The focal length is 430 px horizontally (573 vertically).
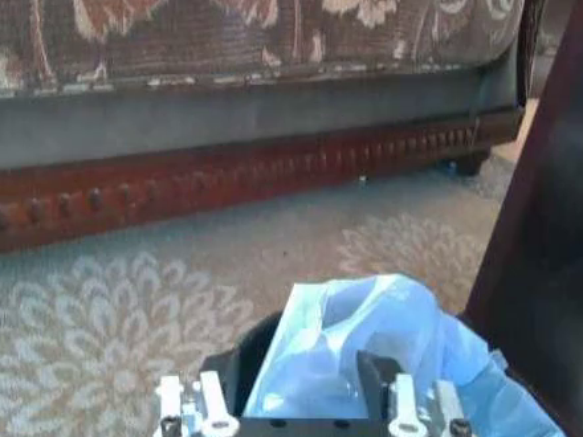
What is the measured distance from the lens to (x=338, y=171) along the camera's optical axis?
88.9cm

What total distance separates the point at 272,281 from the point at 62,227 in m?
0.342

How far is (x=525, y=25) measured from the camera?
1.105 metres

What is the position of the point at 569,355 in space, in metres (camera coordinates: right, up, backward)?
(0.353, -0.131, -0.554)

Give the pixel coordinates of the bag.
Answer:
(342, 326)

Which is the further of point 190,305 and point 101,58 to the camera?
point 190,305

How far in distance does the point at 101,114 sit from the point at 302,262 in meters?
0.409

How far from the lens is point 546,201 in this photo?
561mm

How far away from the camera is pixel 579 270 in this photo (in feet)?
1.769

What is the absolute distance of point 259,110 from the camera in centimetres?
72.3

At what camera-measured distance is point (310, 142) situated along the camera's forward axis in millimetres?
823

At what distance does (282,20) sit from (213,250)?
1.132 ft

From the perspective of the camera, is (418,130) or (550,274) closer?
(550,274)

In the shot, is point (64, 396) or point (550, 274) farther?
point (550, 274)

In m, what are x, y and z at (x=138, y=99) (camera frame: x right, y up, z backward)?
(-0.211, 0.122, -0.589)

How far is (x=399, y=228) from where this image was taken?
0.995 meters

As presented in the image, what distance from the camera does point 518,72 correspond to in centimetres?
119.2

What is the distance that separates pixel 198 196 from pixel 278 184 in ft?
0.538
